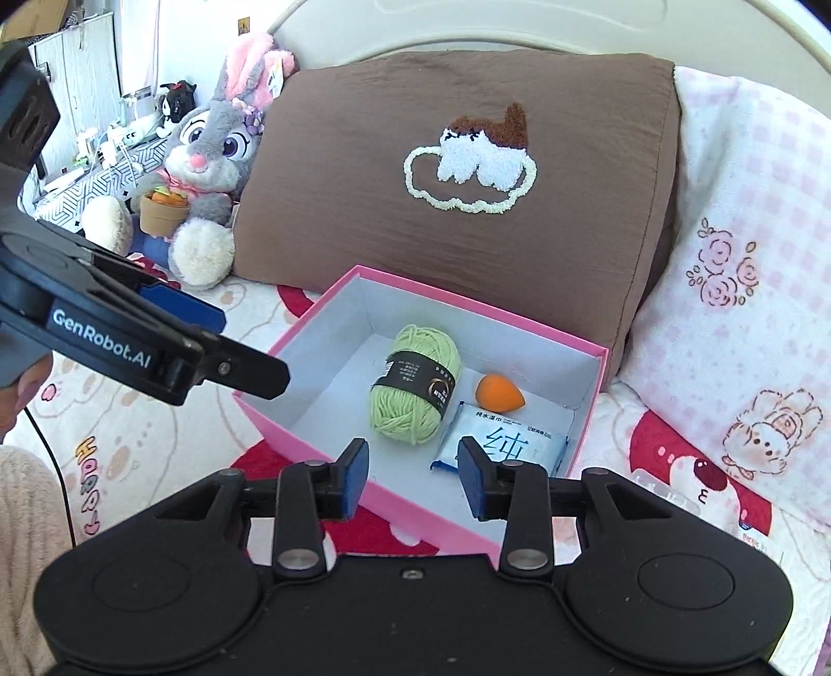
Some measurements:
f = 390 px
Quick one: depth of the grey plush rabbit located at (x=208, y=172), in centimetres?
54.8 cm
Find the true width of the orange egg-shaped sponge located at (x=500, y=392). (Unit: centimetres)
3.8 cm
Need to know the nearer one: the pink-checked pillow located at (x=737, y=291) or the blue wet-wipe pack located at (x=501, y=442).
the pink-checked pillow
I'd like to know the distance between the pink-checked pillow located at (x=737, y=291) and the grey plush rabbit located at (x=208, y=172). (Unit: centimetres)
75.7 cm
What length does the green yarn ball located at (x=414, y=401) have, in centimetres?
12.3 cm
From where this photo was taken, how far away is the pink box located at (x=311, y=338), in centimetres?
40.8 cm
